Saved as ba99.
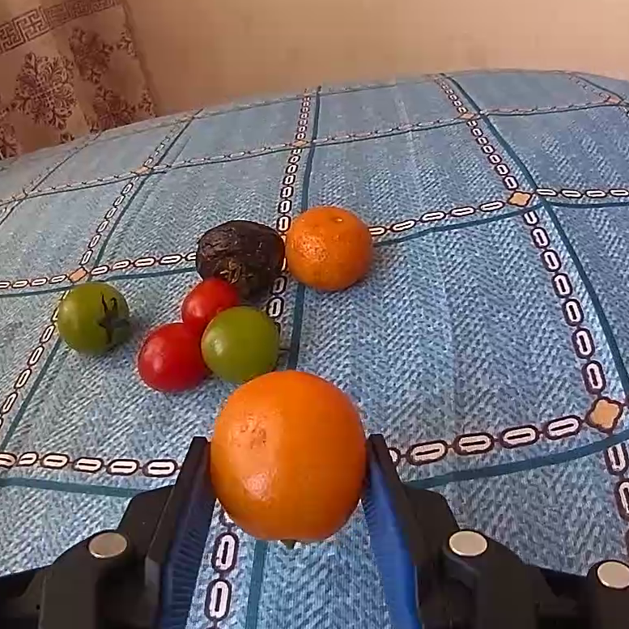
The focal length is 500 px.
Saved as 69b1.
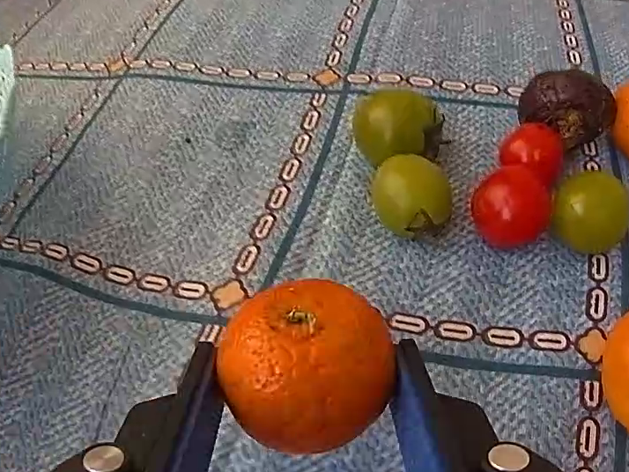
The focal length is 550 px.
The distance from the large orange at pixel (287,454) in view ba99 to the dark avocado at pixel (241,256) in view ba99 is 12.5 centimeters.
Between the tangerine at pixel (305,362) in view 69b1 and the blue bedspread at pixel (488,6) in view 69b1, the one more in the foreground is the tangerine.
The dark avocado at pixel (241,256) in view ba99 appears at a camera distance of 21.1 centimeters.
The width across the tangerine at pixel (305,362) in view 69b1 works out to 3.6 centimeters.
